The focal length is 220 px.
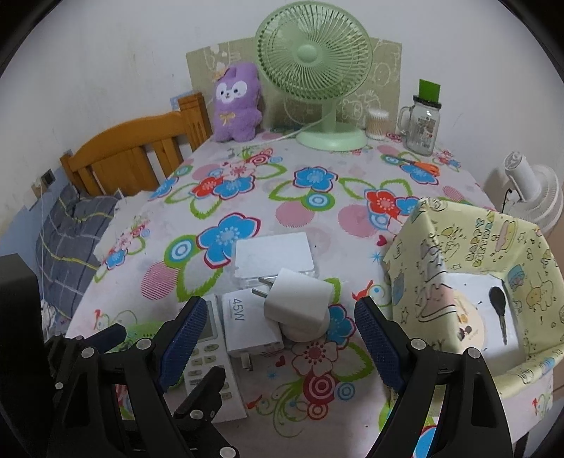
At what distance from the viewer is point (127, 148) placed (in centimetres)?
62.8

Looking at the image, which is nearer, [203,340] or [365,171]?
[203,340]

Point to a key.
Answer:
[499,310]

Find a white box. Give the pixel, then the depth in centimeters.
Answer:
(273,255), 21.5 centimeters

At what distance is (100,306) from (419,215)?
1.235ft

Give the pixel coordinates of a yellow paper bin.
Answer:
[469,254]

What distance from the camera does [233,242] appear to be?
0.890ft

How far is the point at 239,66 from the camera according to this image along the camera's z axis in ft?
1.42

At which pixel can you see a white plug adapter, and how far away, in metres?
[298, 305], 0.155 metres

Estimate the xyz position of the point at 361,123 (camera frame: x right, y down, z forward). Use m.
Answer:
(0.232, -0.337, 0.526)

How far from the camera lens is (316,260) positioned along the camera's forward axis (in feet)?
0.79

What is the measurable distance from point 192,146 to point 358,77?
52.8cm

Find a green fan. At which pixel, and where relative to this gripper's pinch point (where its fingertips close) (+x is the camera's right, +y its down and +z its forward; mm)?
[314,70], offset (57, -329, 156)

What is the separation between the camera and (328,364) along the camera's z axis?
164 millimetres

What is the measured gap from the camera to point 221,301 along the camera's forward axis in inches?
7.94

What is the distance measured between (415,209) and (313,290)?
0.11 meters

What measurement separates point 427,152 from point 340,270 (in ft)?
1.36

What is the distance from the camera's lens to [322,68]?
0.28 meters

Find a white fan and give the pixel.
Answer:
(529, 197)

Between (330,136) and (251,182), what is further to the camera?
(330,136)

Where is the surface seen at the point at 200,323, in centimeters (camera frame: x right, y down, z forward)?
(-4.2, 4.3, 10.2)

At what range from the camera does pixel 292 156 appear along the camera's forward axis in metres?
0.42

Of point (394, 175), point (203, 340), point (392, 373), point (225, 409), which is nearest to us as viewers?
point (392, 373)
